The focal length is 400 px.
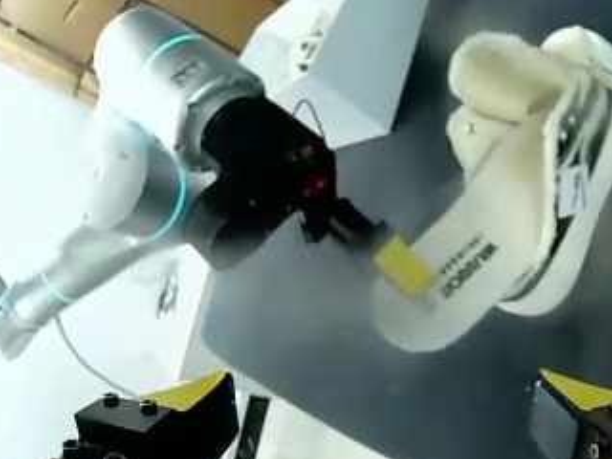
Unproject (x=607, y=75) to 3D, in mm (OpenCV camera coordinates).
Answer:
(211, -116, 217)

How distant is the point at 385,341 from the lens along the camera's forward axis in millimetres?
386

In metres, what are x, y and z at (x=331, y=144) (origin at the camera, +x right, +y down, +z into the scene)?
(0.036, -0.127, 0.596)

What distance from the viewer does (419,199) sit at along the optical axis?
42.2 centimetres

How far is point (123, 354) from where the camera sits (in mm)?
1447

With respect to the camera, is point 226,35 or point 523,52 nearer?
point 523,52

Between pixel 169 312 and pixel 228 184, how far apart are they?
1.306 m

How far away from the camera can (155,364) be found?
151.8 centimetres

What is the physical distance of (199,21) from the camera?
4.717 ft

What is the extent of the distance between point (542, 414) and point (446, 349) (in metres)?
0.250

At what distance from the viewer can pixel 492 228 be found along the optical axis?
0.248 m

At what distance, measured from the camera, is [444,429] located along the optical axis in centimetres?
29.4

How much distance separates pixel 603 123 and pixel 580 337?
0.160 meters

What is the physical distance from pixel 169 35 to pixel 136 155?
0.109 meters

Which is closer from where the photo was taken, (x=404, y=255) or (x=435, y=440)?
(x=404, y=255)

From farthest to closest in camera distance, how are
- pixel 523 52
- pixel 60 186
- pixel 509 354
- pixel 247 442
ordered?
1. pixel 247 442
2. pixel 60 186
3. pixel 509 354
4. pixel 523 52

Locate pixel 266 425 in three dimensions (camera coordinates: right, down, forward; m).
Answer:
(-0.213, 0.894, 1.716)

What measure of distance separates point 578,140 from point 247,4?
1659 millimetres

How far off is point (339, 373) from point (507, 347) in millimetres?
198

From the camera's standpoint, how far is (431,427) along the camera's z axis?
30.5 centimetres

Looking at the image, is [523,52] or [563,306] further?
[563,306]

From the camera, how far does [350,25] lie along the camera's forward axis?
1.560 ft

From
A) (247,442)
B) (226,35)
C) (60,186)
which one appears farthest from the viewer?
(247,442)
